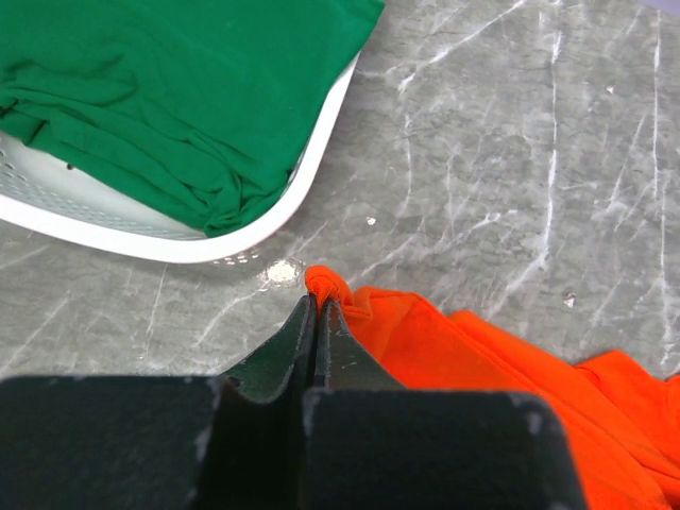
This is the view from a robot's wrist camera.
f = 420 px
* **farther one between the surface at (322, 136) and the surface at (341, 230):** the surface at (341, 230)
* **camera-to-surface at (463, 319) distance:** 0.312 m
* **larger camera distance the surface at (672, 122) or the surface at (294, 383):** the surface at (672, 122)
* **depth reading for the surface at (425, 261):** 0.325 m
